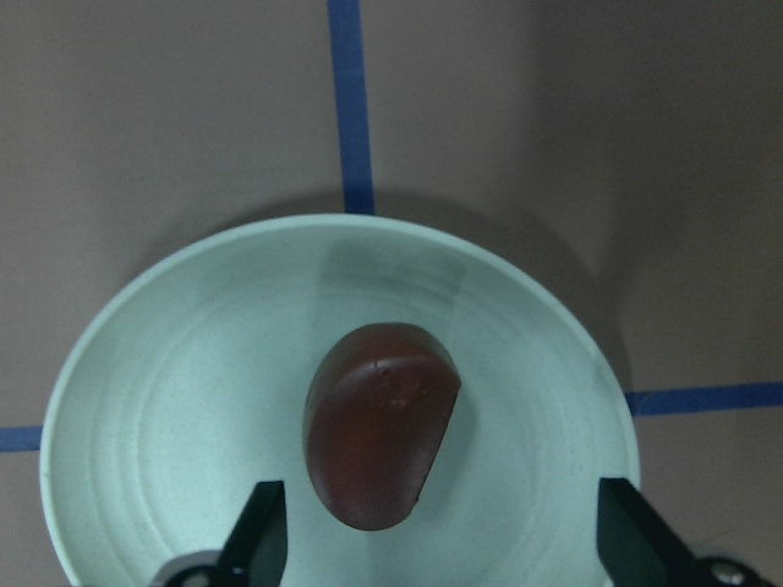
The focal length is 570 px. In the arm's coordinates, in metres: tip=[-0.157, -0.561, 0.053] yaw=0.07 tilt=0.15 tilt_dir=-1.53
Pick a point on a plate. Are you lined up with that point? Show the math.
Plate: at (178, 402)
Going straight down, the gripper lands at: (435, 474)
Error right in the image ≈ -0.091 m
Error up in the image ≈ 0.008 m
Image right, in the arm's axes = (cos(yaw), sin(yaw)) = (cos(0.07), sin(0.07)) = (0.998, 0.070)
Image up, in the arm's axes = (-sin(yaw), cos(yaw)) = (-0.070, 0.998)
Move = error right × image right + error up × image up = -0.091 × (0.998, 0.070) + 0.008 × (-0.070, 0.998) = (-0.091, 0.002) m
Target = tip + move = (-0.157, -0.561) + (-0.091, 0.002) = (-0.248, -0.559) m
Length of the move = √((-0.091)² + 0.002²) = 0.091 m
Lined up (within 0.02 m)? 0.091 ≥ 0.02, so no
